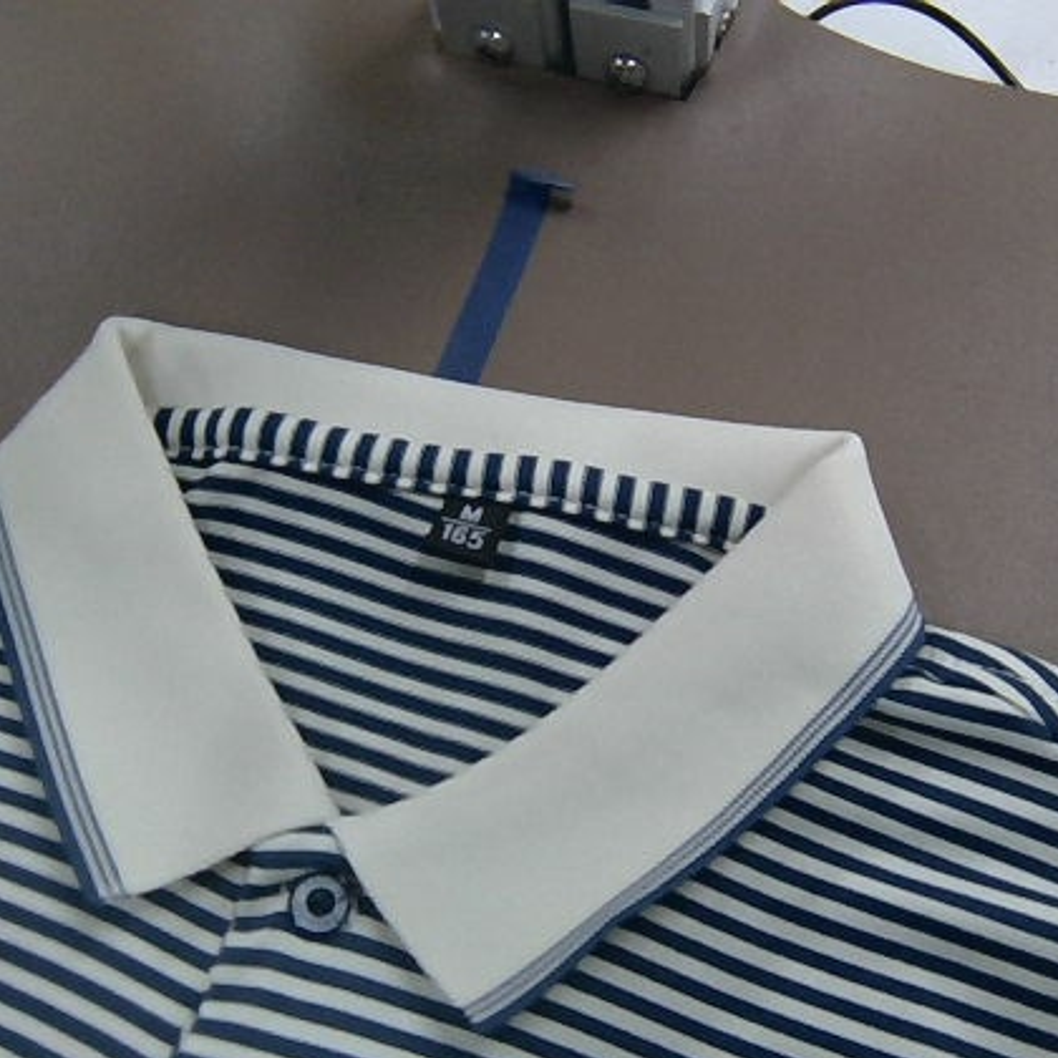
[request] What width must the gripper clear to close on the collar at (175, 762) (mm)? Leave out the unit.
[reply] 110
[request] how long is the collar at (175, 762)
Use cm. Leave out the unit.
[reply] 15.8
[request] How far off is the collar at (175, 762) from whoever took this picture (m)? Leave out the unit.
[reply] 0.215
